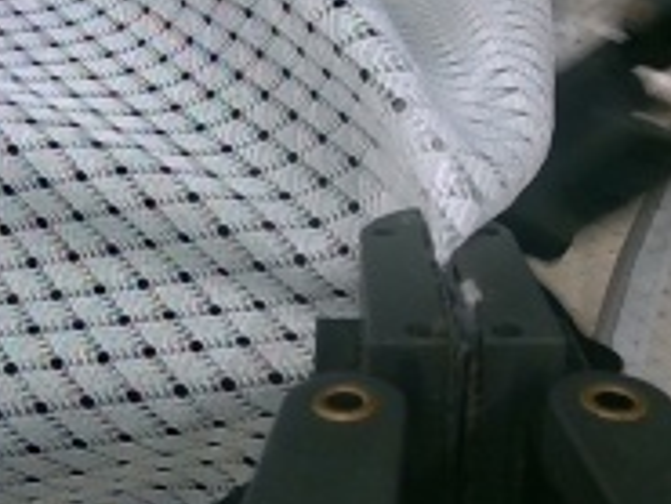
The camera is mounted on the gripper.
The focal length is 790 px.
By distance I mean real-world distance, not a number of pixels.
**How distant is the point at column 143, row 161 from the point at column 201, row 324?**
25 millimeters

**Of the point at column 30, row 407 and the point at column 143, row 63, which is a longer way from the camera?**
The point at column 143, row 63

**Give me the range from the camera to the point at column 451, row 418.**
80 millimeters

